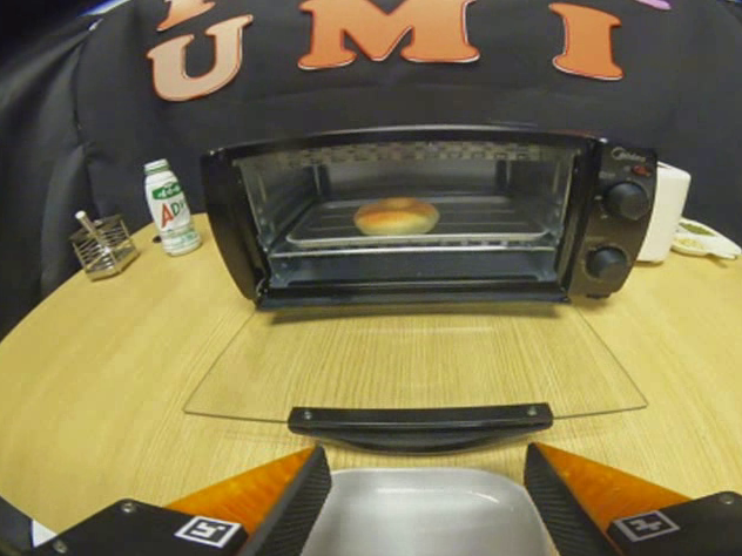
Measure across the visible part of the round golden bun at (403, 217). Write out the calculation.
Real size ≈ 7.5 cm
Opposite edges: (353, 217), (438, 217)
Size in the image = 438 - 353 = 85 px
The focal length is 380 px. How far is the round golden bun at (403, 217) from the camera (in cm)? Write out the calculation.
Depth = focal length · real size / size in the image = 380 · 7.5 / 85 = 33.5 cm
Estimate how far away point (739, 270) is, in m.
0.443
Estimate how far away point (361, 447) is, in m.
0.208
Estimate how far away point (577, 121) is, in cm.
71.4
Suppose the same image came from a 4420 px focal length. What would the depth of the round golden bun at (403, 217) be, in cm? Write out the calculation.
Depth = focal length · real size / size in the image = 4420 · 7.5 / 85 = 390.0 cm
